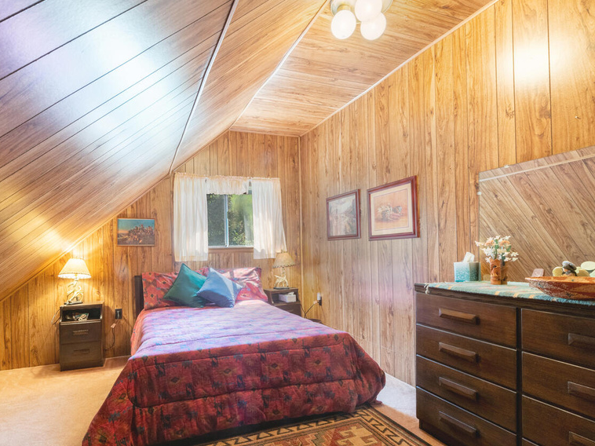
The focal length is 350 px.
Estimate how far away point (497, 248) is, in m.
2.090
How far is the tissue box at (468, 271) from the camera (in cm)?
226.0
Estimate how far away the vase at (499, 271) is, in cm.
206.2
